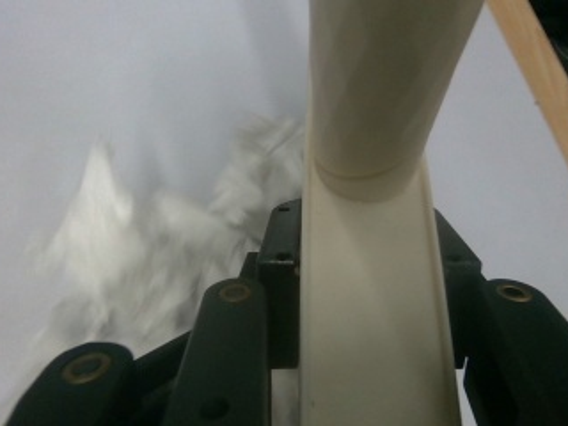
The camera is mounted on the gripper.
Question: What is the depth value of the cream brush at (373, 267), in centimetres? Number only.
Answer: 7.7

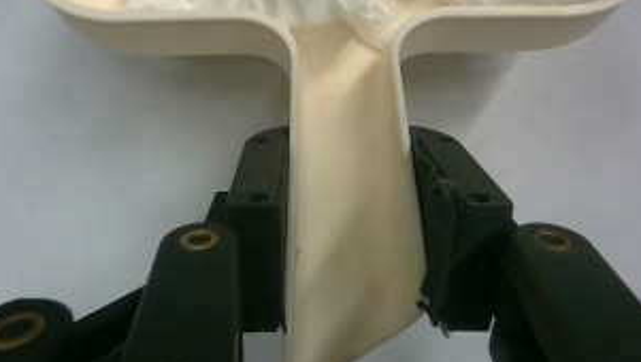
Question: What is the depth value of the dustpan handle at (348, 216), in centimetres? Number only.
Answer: 9.6

